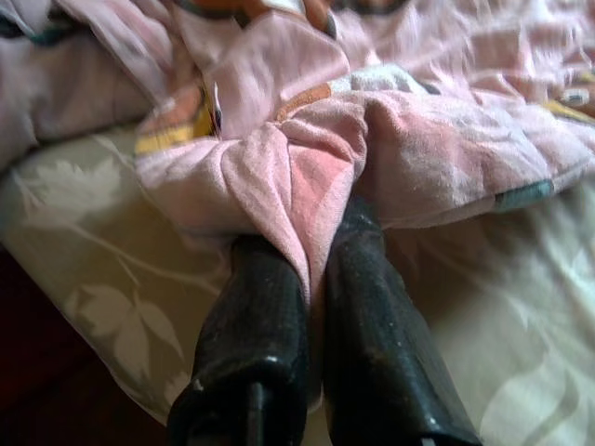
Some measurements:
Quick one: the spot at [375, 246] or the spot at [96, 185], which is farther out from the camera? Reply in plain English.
Of the spot at [96, 185] and the spot at [375, 246], the more distant from the viewpoint is the spot at [96, 185].
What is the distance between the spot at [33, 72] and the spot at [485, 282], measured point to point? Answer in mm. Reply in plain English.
From the spot at [33, 72] to the spot at [485, 282] it is 308 mm.
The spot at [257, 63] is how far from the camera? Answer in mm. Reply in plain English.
From the lens, the spot at [257, 63] is about 210 mm away.
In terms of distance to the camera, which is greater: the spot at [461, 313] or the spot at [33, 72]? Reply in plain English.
In this photo, of the spot at [461, 313] and the spot at [33, 72], the more distant one is the spot at [33, 72].
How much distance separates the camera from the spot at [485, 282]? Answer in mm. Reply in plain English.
The distance from the camera to the spot at [485, 282] is 169 mm.
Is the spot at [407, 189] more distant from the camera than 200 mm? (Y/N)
N
